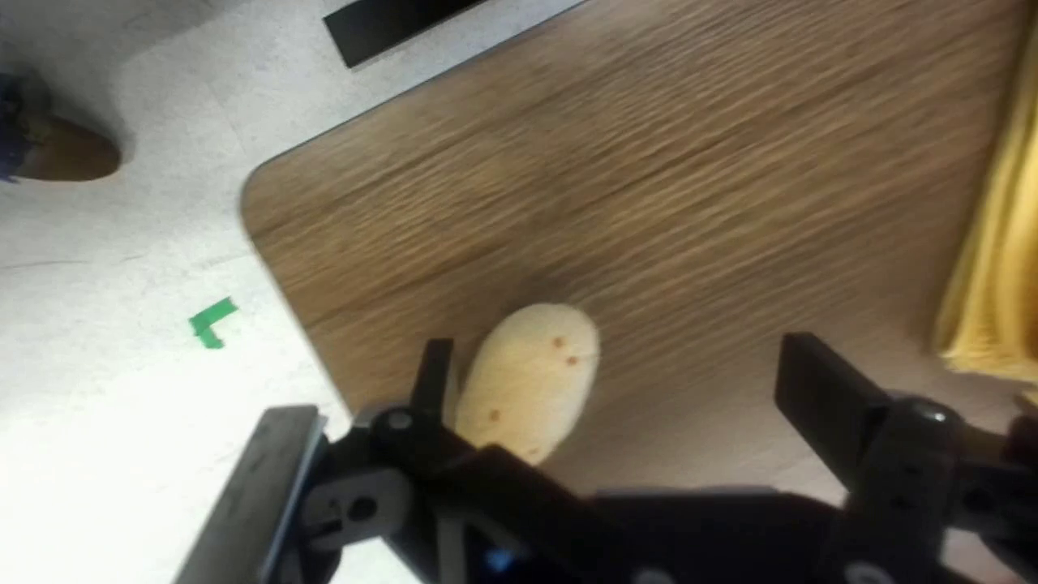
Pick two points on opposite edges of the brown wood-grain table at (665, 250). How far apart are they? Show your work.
Actual size ≈ 25.4 cm
Edge pixels: (255, 250), (958, 250)
Apparent size = 958 − 255 = 703 px
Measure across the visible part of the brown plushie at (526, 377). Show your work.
Actual size ≈ 4.3 cm
Edge pixels: (474, 357), (586, 400)
Apparent size = √((586 − 474)² + (400 − 357)²) = 120 px
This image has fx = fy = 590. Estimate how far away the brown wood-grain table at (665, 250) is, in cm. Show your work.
Depth = focal length × actual size ÷ apparent size = 590 × 25.4 ÷ 703 = 21.3 cm
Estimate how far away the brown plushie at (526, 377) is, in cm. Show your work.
Depth = focal length × actual size ÷ apparent size = 590 × 4.3 ÷ 120 = 21.1 cm
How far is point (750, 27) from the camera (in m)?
0.20
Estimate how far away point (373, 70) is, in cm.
84.1
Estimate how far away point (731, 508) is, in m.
0.09
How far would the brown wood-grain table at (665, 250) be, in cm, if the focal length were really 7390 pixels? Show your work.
Depth = focal length × actual size ÷ apparent size = 7390 × 25.4 ÷ 703 = 267.0 cm
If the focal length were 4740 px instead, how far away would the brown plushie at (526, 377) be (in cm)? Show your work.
Depth = focal length × actual size ÷ apparent size = 4740 × 4.3 ÷ 120 = 169.8 cm
